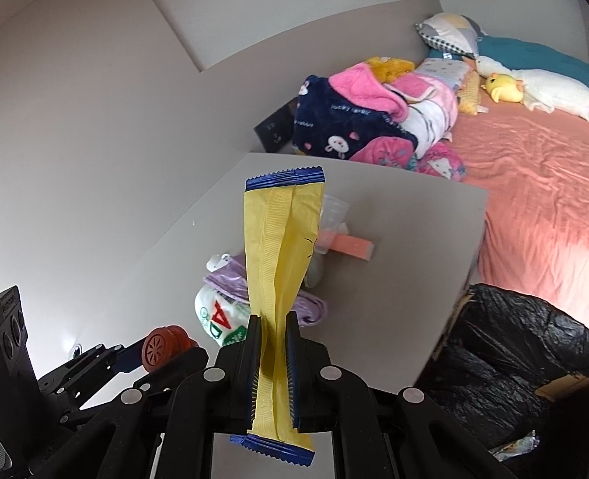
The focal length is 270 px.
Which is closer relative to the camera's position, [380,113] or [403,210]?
[403,210]

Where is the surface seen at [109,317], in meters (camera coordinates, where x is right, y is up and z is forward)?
(-0.337, -0.140, 0.393)

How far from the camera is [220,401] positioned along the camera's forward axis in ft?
0.21

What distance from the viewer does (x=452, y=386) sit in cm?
35.2

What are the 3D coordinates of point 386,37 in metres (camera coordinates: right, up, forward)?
(0.424, 0.894, 0.891)

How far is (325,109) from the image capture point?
0.53 metres

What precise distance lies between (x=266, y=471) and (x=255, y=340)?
18.5cm

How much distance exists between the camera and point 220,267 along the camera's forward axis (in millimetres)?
309

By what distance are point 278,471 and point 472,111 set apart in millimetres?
1256

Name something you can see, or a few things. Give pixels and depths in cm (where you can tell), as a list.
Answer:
- black bag (527,364)
- orange sponge (350,246): 28.1 cm
- pink sheet (544,189)

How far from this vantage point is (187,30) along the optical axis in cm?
38.9

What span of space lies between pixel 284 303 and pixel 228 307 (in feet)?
0.58

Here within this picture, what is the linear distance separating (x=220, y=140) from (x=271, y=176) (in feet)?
1.48

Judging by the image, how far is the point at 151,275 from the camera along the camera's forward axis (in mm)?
420

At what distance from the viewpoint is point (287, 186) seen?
0.14 m

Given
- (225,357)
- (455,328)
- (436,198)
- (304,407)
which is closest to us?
(304,407)

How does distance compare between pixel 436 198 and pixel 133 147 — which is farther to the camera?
pixel 133 147

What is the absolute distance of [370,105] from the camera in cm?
49.0
